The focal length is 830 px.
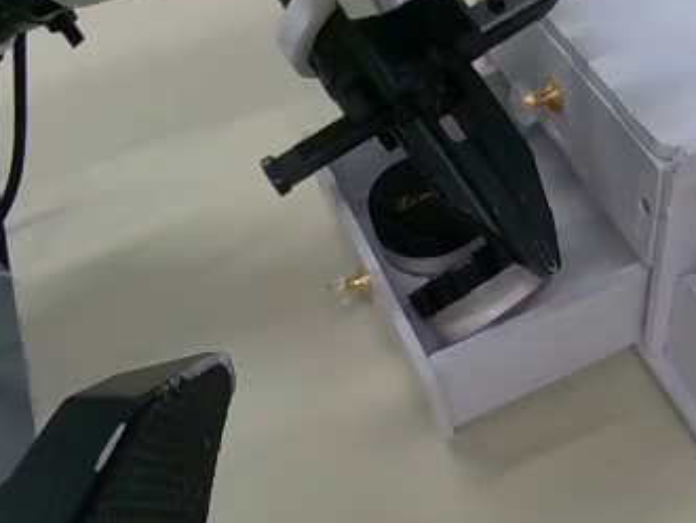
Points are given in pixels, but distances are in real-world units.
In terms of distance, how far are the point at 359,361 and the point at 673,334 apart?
0.435 ft

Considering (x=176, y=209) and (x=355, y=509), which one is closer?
(x=355, y=509)

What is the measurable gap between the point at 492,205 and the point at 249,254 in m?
0.166

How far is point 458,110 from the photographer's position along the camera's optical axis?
0.929 ft

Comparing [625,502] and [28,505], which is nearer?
[28,505]

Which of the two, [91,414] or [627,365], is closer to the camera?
[91,414]

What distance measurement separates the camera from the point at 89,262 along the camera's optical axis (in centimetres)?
43.3

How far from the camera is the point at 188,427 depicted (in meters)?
0.089

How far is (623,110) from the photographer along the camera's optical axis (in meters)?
0.265

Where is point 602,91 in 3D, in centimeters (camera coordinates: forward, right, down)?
(27.3, 8.5, -5.7)

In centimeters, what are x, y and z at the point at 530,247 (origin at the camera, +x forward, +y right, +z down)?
(28.7, 6.4, -0.5)

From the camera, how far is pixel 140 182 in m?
0.467

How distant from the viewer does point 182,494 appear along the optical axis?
87mm

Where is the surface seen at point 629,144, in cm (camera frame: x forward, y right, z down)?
(26.7, 9.3, -3.9)

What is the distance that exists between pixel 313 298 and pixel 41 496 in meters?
0.322

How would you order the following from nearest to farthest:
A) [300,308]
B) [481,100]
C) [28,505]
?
[28,505] < [481,100] < [300,308]

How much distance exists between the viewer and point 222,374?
0.102 meters

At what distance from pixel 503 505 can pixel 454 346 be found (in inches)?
2.64

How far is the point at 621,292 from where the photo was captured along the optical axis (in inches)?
11.91

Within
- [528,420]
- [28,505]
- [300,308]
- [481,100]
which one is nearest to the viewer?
[28,505]

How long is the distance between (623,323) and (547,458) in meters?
0.062

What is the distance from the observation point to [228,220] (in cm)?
43.5

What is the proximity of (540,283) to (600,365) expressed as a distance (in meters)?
0.055
